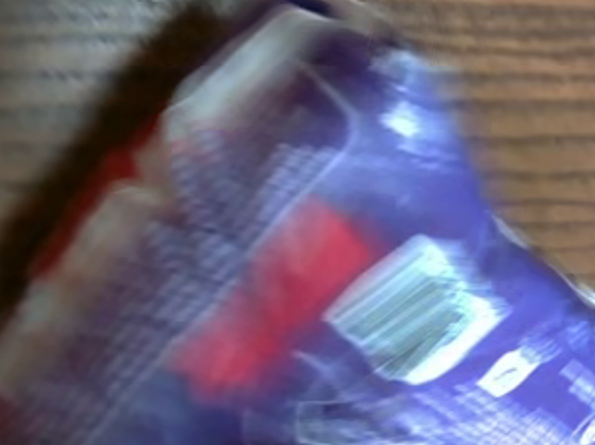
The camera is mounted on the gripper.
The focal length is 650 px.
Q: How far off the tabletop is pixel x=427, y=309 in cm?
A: 6.1 centimeters
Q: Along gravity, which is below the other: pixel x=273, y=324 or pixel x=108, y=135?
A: pixel x=108, y=135
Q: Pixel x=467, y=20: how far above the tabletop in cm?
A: 0.0 centimeters
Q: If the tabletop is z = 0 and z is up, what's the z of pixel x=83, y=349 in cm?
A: 4.4 centimeters
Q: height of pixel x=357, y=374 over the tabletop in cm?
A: 6.1 centimeters
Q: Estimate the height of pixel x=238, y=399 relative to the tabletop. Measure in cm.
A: 5.9 centimeters
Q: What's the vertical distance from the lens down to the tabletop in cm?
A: 13.7 centimeters
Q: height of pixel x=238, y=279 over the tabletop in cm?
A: 5.5 centimeters
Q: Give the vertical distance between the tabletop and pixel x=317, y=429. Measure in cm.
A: 6.2 centimeters
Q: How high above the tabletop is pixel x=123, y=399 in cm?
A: 5.2 centimeters
